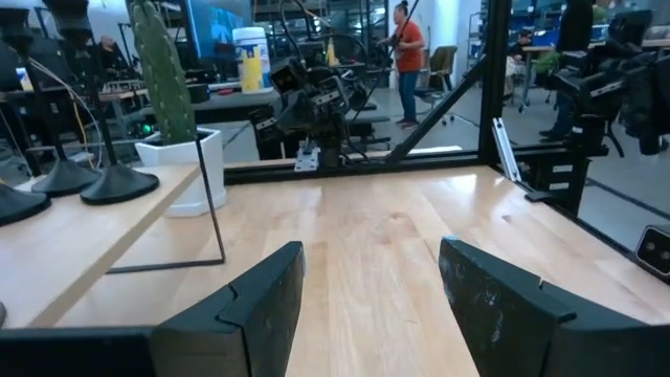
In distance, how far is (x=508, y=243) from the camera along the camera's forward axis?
47.3 cm

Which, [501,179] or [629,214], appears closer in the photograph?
[501,179]

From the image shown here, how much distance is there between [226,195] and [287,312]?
672mm

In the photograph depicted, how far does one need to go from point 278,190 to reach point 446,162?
0.388m

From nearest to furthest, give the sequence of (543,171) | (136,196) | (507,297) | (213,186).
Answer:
1. (507,297)
2. (136,196)
3. (213,186)
4. (543,171)

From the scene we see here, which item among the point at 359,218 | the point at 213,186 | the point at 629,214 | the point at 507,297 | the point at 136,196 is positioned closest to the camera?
the point at 507,297

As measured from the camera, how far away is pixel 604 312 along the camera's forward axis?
61 millimetres

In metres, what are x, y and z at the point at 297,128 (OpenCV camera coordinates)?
(-0.067, -0.108, 0.571)

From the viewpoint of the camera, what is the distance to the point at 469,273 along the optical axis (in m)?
0.086

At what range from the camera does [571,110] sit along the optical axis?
791 mm

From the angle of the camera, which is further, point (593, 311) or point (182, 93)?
point (182, 93)

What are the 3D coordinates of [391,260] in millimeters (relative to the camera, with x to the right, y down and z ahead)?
(72, 91, 456)

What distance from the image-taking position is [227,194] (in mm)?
724

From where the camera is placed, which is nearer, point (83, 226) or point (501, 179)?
point (83, 226)

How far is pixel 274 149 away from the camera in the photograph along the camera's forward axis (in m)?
1.130

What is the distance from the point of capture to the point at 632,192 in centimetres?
264.7

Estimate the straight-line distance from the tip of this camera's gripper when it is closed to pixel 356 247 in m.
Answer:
0.386

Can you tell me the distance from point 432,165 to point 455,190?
137 mm

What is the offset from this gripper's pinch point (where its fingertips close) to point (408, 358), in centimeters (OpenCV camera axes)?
(5.5, 13.3, 19.8)

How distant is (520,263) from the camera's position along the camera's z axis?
429 millimetres

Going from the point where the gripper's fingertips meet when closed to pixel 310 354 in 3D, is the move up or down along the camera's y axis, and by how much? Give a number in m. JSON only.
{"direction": "down", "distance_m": 0.135}

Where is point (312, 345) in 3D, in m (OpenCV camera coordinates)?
(-0.025, 0.149, 0.330)

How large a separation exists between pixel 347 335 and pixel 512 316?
0.294 m

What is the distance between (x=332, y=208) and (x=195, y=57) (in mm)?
719

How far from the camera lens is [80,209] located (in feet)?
0.979

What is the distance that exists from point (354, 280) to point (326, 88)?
0.327 metres

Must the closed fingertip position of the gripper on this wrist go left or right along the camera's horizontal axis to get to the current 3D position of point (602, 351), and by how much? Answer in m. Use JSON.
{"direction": "right", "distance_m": 0.028}
